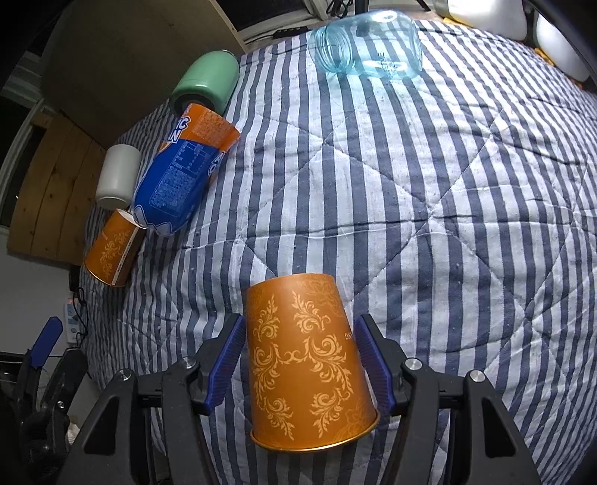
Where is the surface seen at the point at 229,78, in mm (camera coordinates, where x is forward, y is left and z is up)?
(221, 92, 235)

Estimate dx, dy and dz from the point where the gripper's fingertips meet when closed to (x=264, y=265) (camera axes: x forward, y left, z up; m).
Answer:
(0.046, 0.028, 0.032)

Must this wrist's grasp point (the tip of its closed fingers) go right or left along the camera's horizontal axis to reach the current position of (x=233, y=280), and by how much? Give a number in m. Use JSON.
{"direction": "left", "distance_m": 0.055}

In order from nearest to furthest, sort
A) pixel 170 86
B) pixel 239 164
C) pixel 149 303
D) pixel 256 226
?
pixel 256 226 → pixel 239 164 → pixel 149 303 → pixel 170 86

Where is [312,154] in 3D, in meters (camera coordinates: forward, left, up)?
(0.178, -0.010, 0.087)

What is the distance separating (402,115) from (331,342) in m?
0.18

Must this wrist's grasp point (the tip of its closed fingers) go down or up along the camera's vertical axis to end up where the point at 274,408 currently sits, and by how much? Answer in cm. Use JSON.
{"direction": "down", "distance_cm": 3.1}

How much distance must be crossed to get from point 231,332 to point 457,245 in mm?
143

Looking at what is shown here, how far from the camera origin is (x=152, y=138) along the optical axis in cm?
31.9

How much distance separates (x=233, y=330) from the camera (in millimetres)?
102

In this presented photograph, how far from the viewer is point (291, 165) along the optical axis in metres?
0.18

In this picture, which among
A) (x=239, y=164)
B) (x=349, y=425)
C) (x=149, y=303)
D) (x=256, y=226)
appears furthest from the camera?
(x=149, y=303)

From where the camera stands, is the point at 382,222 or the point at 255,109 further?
the point at 255,109

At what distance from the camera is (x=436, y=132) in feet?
0.46

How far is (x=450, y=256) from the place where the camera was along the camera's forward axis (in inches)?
4.94

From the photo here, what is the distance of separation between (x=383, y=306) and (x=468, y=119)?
0.571 feet

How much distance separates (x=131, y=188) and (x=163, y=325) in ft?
0.79

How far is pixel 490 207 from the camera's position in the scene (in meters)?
0.12

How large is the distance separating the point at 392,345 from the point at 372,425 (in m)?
0.04

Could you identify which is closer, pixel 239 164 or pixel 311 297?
pixel 311 297

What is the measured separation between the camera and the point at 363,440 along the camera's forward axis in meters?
0.12

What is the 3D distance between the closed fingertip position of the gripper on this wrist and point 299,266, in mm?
47

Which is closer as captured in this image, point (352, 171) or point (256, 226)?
point (352, 171)

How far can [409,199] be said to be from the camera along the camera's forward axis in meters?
0.14

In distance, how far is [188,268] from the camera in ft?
0.68

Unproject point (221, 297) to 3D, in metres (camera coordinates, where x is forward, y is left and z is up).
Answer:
(0.186, 0.066, -0.032)

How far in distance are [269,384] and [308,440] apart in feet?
0.11
